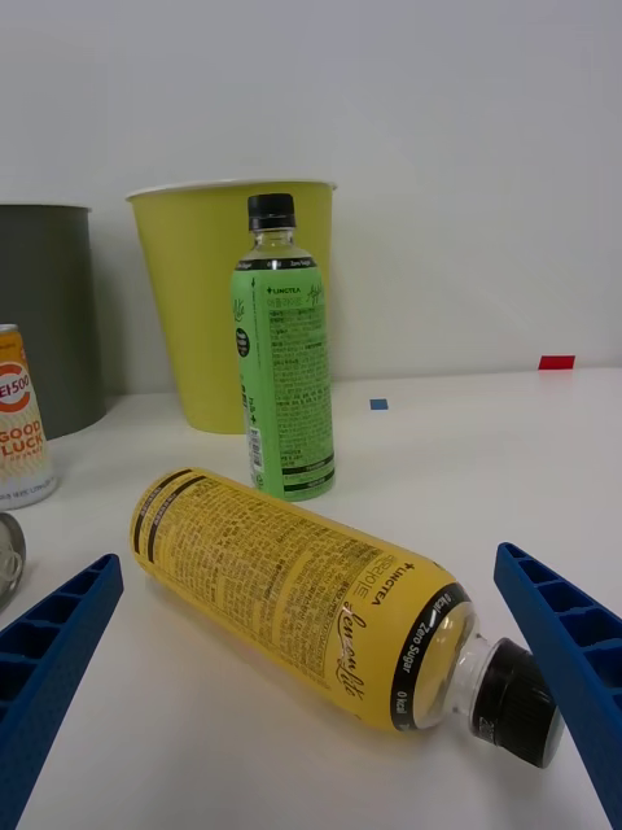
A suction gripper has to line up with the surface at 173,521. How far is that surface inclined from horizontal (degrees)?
~44°
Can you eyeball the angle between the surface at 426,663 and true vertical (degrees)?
~15°
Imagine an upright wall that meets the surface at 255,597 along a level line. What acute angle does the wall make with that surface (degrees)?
~24°
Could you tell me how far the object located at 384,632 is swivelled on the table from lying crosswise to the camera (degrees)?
~41°
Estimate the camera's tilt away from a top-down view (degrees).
~71°
